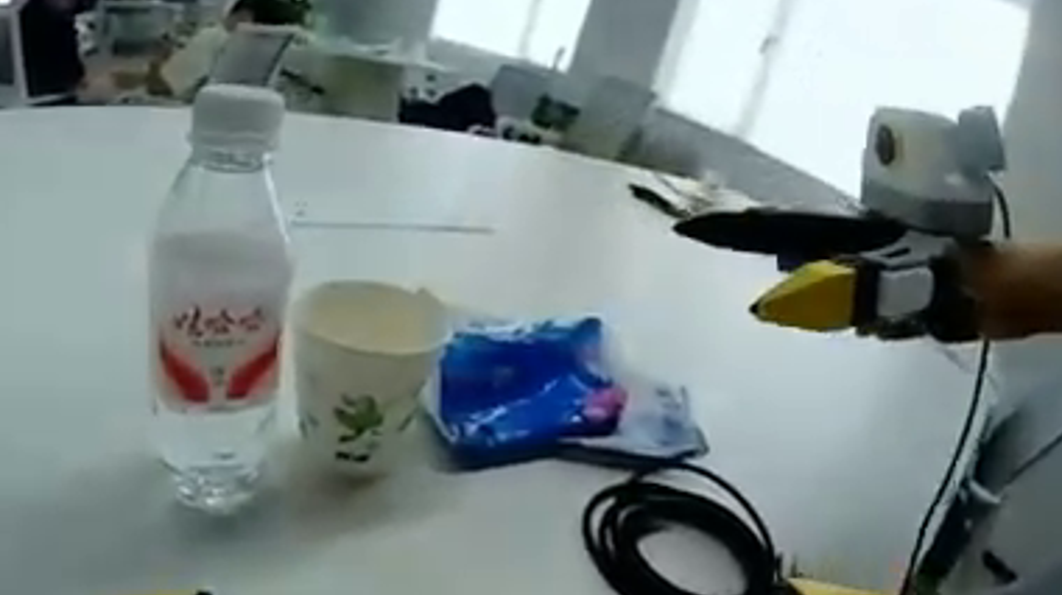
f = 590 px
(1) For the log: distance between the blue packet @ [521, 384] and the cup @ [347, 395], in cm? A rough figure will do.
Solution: 13
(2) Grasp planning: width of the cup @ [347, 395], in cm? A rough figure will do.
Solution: 6
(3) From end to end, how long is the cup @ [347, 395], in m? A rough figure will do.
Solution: 0.09
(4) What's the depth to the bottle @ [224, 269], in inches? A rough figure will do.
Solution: 7
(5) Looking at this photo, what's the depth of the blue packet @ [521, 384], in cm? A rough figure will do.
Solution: 36
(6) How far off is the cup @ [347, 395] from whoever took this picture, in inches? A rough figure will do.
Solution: 10
